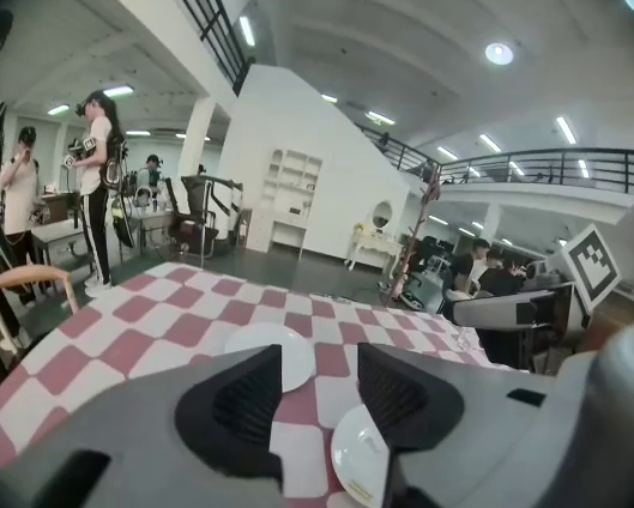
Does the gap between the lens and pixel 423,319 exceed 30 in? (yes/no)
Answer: No
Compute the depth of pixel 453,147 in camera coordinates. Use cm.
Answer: Its depth is about 593.4 cm.
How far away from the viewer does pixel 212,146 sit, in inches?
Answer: Roughly 175.6 in.
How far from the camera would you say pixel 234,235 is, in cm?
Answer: Approximately 303.6 cm.
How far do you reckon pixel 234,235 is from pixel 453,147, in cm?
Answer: They're about 881.2 cm apart.
